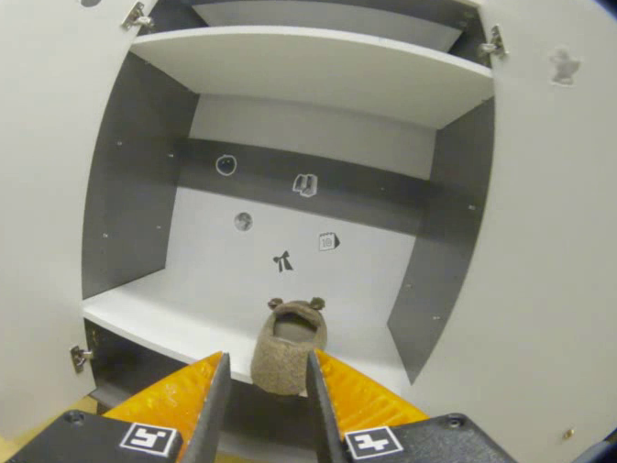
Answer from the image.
Depth estimate for the spot at (417, 388), please.
Answer: Depth: 26.3 cm.
Guess how far the spot at (257, 352) is from the lens.
Answer: The camera is 26.7 cm from the spot at (257, 352).
In this picture, how far from the camera is the spot at (138, 422)?
Answer: That's 6.7 cm.
Quick one: the spot at (264, 315) nearer the lens than the spot at (129, 194)?
Answer: No.
How far off is the spot at (261, 306) from whoever took this picture?
Answer: It's roughly 52.9 cm from the lens.
